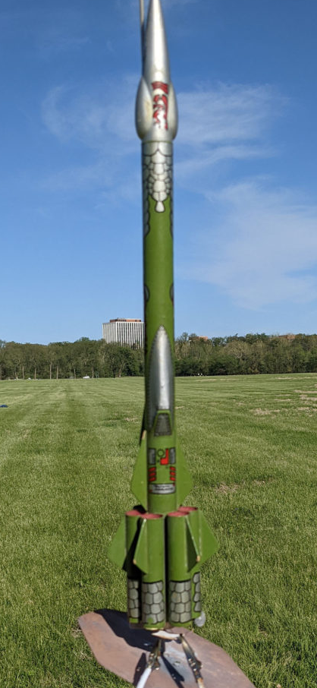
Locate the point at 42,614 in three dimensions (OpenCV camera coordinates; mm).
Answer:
(-990, 2299, 4331)

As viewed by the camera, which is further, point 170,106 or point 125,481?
point 125,481

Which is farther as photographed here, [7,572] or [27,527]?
[27,527]

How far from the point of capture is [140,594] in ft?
8.57

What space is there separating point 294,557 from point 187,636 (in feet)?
8.12

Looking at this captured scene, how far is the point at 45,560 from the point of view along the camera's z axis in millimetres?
5353

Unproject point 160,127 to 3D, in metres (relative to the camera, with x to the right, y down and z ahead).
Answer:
(0.01, -1.12, 2.60)

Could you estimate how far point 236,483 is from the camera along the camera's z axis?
7.99 m

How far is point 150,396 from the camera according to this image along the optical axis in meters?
2.68

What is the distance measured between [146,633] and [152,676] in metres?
0.43

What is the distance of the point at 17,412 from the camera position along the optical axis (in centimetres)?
2005

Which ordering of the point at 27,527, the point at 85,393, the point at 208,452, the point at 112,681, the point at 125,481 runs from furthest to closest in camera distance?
the point at 85,393 > the point at 208,452 > the point at 125,481 > the point at 27,527 > the point at 112,681

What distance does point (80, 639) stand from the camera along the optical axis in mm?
4020

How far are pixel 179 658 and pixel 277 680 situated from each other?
1071 mm

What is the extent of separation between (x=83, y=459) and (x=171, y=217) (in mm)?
8308

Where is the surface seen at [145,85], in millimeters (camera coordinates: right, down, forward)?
(-65, -1339, 2597)

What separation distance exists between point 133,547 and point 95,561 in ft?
9.84

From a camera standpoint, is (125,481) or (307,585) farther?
(125,481)

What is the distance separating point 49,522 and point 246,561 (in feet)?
8.67

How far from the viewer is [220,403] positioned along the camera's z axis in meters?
21.1

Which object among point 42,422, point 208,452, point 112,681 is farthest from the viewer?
point 42,422

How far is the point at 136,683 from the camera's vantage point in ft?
8.83

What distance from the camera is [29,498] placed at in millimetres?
7570
